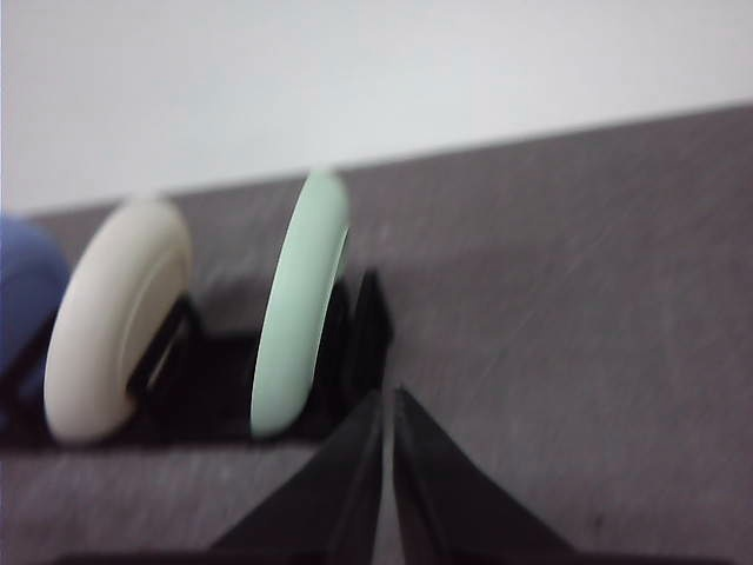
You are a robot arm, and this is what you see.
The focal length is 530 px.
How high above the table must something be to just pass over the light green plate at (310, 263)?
7.3 inches
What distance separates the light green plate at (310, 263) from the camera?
12.0 inches
